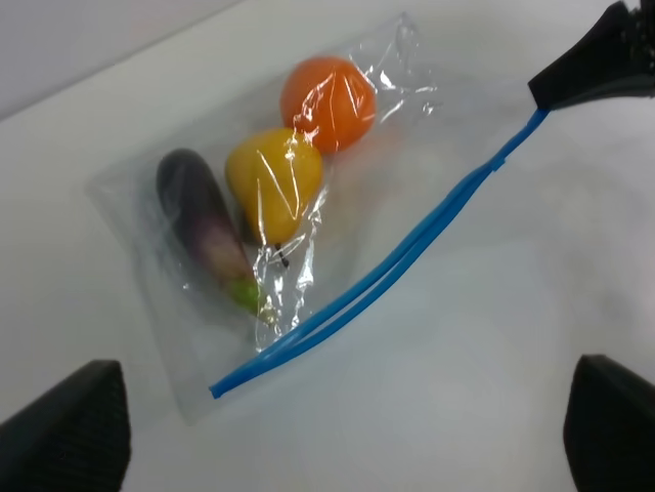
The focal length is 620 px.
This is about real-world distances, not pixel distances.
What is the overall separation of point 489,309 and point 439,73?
0.758 feet

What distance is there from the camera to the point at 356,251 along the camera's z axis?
46.0cm

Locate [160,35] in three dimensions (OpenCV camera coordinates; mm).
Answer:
(-163, -202, 591)

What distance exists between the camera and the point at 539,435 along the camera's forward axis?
39.5 cm

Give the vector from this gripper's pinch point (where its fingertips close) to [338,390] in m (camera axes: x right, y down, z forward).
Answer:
(0.000, 0.063, 0.290)

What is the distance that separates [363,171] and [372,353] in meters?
0.152

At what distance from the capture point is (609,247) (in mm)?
469

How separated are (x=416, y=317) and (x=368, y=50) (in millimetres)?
266

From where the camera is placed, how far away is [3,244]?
474mm

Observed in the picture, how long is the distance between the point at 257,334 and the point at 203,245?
0.072 m

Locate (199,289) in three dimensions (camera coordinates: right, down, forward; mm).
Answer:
(-98, 29, 453)

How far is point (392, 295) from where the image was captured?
448 millimetres

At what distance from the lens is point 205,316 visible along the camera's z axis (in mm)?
442

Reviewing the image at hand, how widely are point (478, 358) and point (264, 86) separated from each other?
0.989 feet

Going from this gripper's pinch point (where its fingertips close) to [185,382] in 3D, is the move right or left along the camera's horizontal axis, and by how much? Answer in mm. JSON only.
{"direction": "left", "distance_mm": 102}

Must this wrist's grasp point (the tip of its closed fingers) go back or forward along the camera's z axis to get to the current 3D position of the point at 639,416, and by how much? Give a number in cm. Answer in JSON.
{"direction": "back", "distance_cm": 2.6}

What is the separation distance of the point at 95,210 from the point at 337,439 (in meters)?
0.260

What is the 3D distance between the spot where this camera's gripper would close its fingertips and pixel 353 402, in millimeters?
294

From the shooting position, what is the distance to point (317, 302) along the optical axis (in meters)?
0.438

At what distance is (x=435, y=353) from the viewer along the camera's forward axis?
16.73 inches

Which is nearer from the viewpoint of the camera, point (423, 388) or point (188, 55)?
point (423, 388)

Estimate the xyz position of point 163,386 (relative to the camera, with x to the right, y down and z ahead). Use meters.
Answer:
(-0.113, 0.091, 0.415)

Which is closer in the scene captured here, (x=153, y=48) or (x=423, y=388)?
(x=423, y=388)

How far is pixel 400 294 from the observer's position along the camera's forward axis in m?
0.448
